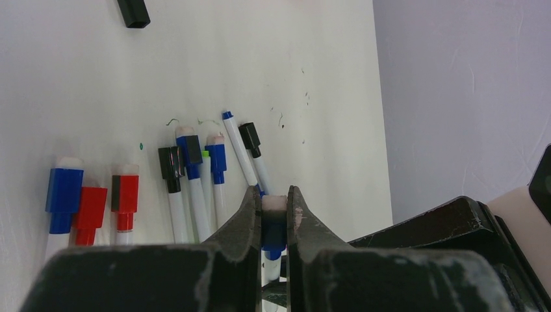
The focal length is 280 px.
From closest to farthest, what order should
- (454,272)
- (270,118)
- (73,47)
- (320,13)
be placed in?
1. (454,272)
2. (73,47)
3. (270,118)
4. (320,13)

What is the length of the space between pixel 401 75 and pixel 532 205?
0.56m

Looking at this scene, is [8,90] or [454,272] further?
[8,90]

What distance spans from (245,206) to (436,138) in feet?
2.05

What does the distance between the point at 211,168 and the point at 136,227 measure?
7.1cm

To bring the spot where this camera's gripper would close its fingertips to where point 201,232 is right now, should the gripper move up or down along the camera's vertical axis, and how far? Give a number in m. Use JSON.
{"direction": "down", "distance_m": 0.039}

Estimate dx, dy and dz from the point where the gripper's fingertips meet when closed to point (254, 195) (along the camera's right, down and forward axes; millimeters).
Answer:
(-10, -1, -24)

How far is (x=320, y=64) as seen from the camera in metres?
0.40

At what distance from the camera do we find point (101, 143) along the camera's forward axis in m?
0.17

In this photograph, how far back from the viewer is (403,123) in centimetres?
65.5

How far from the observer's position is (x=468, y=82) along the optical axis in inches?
22.31

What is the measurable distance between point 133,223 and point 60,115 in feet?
0.26

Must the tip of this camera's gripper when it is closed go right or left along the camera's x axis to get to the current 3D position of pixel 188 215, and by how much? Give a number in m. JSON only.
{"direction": "left", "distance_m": 0.070}

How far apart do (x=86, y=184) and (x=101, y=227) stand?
1.09 inches

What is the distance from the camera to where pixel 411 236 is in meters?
0.16

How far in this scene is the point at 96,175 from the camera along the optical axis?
0.558 ft

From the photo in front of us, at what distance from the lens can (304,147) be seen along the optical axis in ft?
1.17

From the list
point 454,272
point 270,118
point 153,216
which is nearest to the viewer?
point 454,272

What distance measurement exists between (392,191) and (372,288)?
2.352ft

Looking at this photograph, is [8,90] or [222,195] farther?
[222,195]

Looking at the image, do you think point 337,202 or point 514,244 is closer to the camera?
point 514,244

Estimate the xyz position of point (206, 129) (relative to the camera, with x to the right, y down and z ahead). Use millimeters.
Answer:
(-62, -23, 238)

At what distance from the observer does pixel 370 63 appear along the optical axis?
1.830ft

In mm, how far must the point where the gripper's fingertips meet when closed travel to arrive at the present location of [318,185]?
234

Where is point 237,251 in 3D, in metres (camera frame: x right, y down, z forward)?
(-0.011, 0.023, 0.069)

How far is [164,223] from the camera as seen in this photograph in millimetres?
203

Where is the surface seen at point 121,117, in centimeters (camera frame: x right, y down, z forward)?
(-10.4, -2.5, 18.4)
